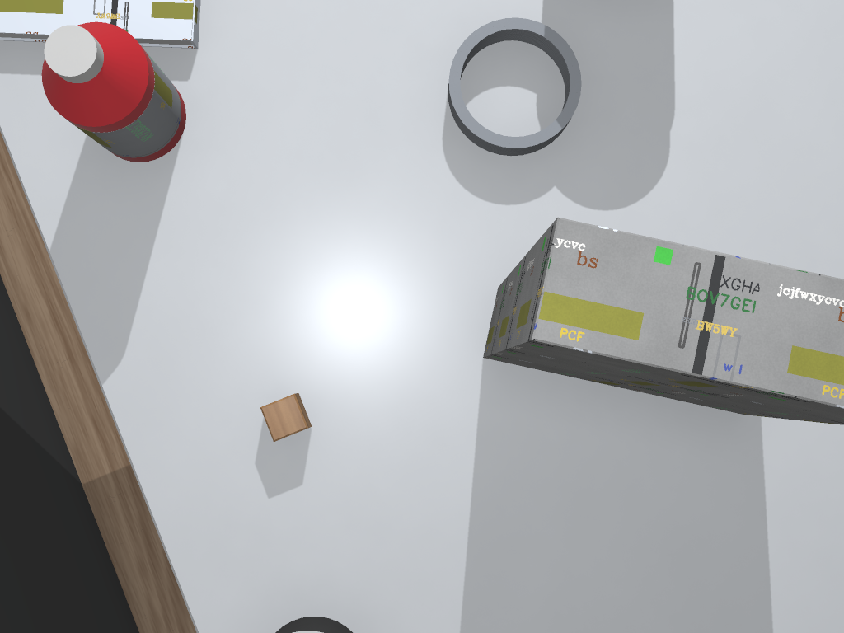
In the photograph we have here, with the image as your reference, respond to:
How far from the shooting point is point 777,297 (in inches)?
15.80

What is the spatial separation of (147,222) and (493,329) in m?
0.258

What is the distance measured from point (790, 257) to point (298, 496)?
385mm

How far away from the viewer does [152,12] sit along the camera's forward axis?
70.3 centimetres

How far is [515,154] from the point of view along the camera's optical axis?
71.1 centimetres

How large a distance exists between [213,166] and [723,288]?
42.3cm

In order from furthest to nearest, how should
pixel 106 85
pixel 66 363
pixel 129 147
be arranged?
pixel 66 363, pixel 129 147, pixel 106 85

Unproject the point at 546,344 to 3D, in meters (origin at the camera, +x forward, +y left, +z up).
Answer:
(0.410, -0.051, -0.012)

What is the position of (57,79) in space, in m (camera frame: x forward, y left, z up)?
(0.594, 0.216, 0.140)

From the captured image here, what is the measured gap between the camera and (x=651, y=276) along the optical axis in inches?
15.81

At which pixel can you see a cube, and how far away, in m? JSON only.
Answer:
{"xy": [286, 417], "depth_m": 0.677}

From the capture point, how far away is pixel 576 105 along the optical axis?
693 millimetres

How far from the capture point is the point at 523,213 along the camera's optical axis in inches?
28.03

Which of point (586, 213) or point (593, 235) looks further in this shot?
point (586, 213)

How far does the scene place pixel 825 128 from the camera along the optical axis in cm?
71.7

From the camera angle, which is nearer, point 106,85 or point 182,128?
point 106,85

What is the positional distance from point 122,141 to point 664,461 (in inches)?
16.77

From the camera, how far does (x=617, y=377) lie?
564 mm

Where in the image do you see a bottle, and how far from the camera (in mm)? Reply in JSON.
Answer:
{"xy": [112, 91], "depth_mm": 599}
